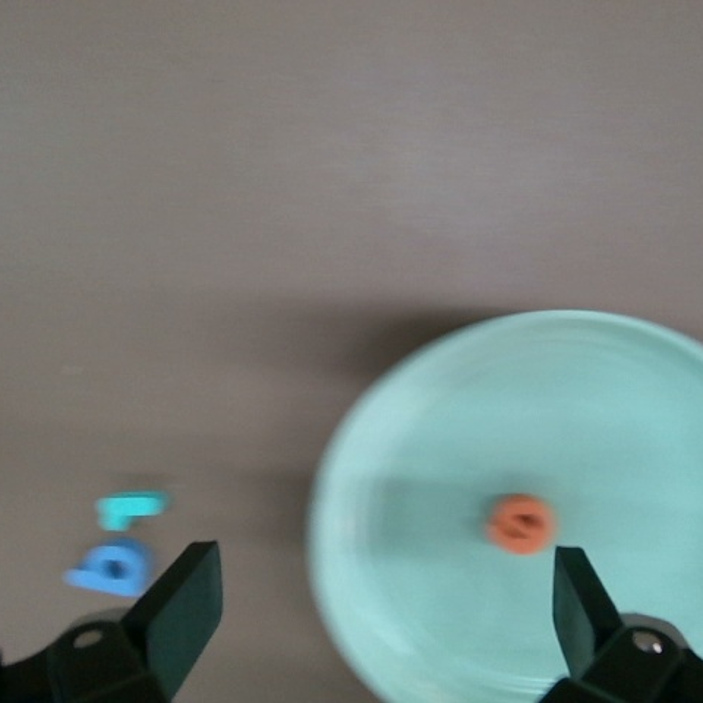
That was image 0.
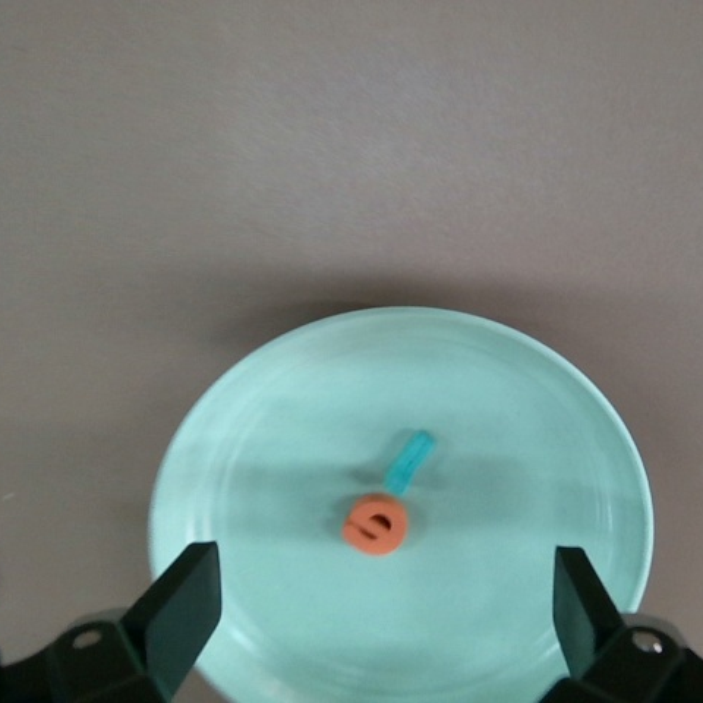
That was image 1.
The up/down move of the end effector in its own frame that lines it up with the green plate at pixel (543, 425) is 22 mm up.
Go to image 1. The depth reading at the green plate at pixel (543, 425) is 235 mm.
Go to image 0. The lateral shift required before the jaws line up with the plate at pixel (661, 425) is 109 mm to the right.
